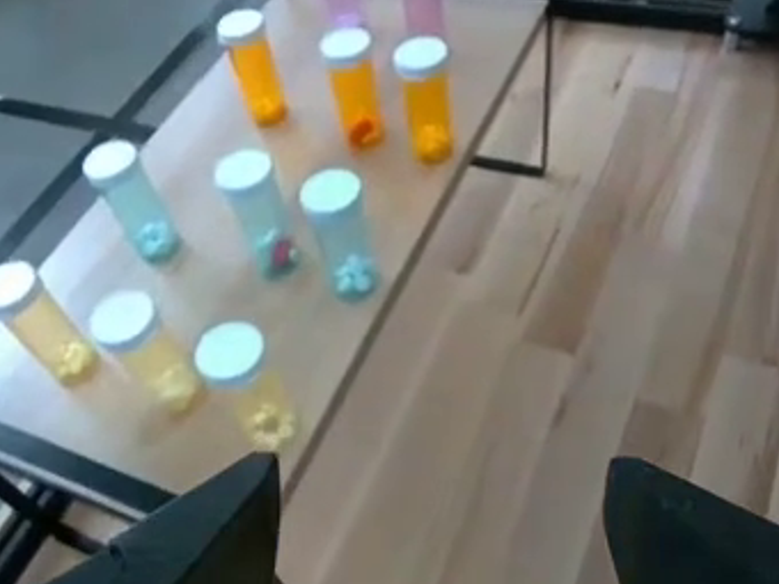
- To get the tool pointing straight at the pink bottle at (347, 5), which way do I go and by how much? (in cm)
- left: 3.9 cm, up: 11.0 cm
